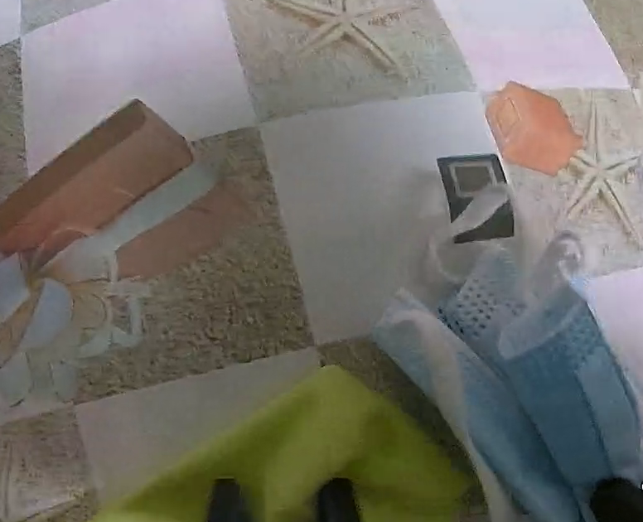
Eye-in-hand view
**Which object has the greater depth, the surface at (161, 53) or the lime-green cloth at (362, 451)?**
surface at (161, 53)

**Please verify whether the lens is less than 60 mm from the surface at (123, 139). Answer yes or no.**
no

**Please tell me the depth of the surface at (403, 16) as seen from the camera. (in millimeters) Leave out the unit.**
148

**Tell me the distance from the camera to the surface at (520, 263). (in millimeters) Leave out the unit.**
136

